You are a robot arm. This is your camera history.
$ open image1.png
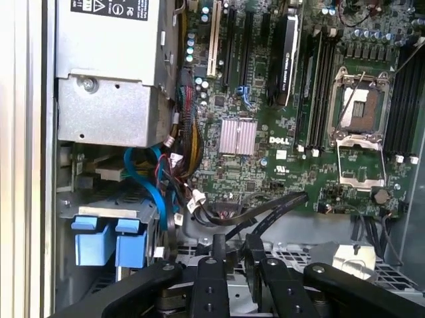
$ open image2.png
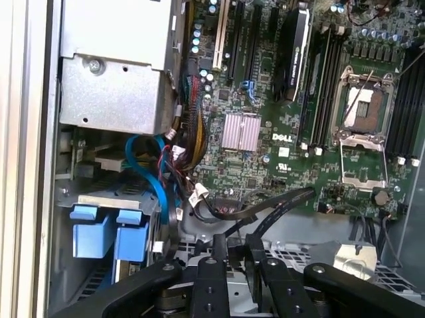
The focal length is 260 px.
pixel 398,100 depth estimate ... 33.6 centimetres
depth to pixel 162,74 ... 17.9 centimetres
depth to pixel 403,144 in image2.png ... 34.3 centimetres
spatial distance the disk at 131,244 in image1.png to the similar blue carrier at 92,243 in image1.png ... 3.0 centimetres
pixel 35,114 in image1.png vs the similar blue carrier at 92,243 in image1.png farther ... the similar blue carrier at 92,243 in image1.png
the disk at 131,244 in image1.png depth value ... 20.5 centimetres
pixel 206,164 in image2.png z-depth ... 33.0 centimetres
